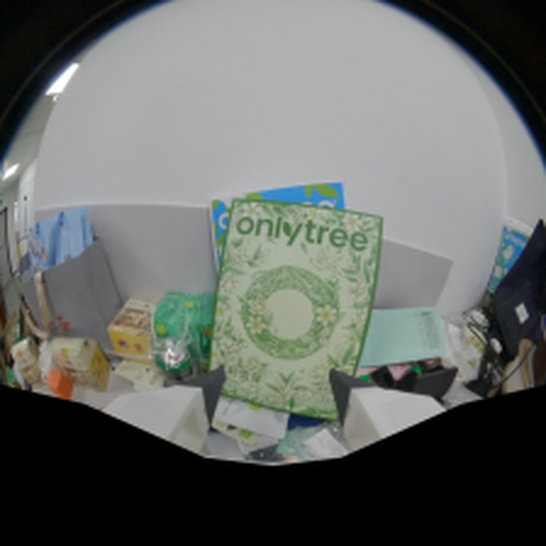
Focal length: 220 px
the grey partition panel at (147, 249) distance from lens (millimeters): 340
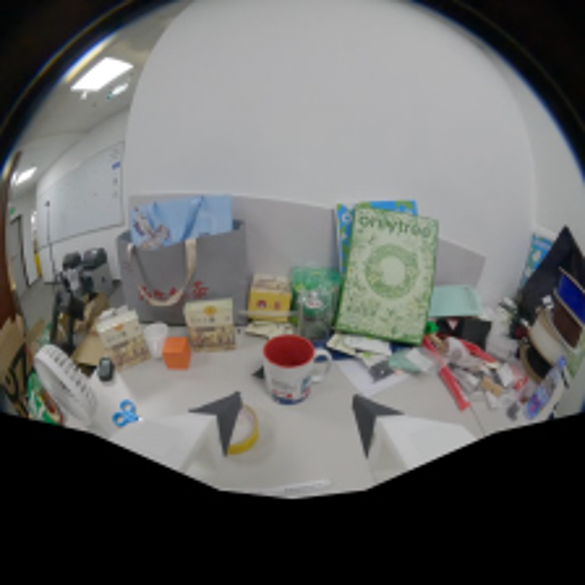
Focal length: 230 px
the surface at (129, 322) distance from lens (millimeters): 365
